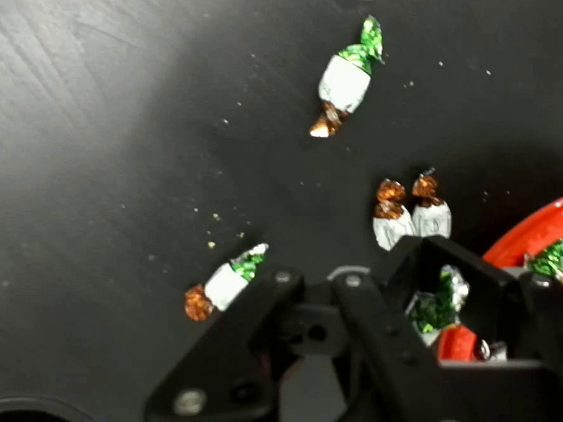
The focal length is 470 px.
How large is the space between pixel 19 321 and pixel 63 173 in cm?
8.6

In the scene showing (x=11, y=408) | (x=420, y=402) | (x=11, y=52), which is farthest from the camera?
(x=11, y=408)

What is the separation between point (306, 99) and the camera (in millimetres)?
230

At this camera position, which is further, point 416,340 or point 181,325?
point 181,325

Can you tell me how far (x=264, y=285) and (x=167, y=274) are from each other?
0.15 metres

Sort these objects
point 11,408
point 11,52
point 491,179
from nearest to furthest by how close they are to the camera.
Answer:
1. point 11,52
2. point 491,179
3. point 11,408

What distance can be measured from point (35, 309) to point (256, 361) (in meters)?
0.20

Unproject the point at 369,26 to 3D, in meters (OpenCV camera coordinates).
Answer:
(0.042, -0.088, 0.218)

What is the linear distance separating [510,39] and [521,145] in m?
0.06

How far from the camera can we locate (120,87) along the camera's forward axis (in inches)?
8.78

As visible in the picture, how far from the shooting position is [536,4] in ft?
0.72

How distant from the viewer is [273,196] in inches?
9.72

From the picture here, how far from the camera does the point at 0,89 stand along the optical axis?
0.22 m

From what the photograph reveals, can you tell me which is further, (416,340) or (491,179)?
(491,179)

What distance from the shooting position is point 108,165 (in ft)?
0.77

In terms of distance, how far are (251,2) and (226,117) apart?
54 millimetres

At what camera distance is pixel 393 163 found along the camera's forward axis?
24.5 centimetres

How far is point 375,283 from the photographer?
123mm

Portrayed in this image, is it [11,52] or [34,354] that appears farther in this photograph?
[34,354]

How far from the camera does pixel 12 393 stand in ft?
0.90

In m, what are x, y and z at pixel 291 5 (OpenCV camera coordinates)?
(0.005, -0.095, 0.215)

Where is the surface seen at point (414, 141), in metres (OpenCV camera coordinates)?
(0.071, -0.037, 0.241)

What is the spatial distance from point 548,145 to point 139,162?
218 mm
